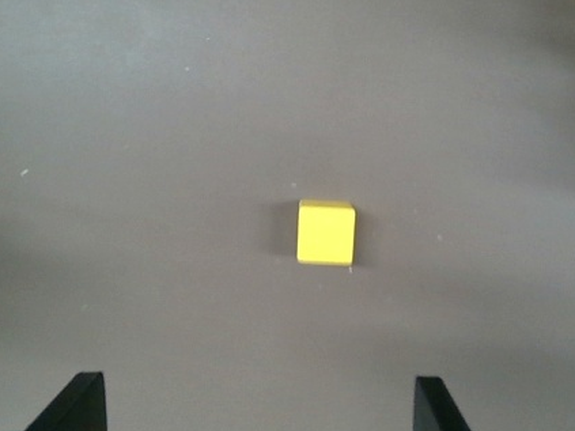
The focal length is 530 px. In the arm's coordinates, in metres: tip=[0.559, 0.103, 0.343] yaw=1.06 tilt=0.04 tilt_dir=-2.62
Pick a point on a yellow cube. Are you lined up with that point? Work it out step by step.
Yellow cube: pixel (328, 222)
Where the gripper would land: (297, 233)
Offset right in the image ≈ 0.027 m
Offset up in the image ≈ 0.009 m
Image right, in the arm's axes = (cos(yaw), sin(yaw)) = (cos(1.06), sin(1.06)) = (0.489, 0.872)
Image up, in the arm's axes = (-sin(yaw), cos(yaw)) = (-0.872, 0.489)
Move = offset right × image right + offset up × image up = 0.027 × (0.489, 0.872) + 0.009 × (-0.872, 0.489) = (0.005, 0.028) m
New position = tip + move = (0.559, 0.103) + (0.005, 0.028) = (0.564, 0.131) m
Distance to move = √(0.005² + 0.028²) = 0.028 m
Lined up (within 0.02 m)? 0.028 ≥ 0.02, so no
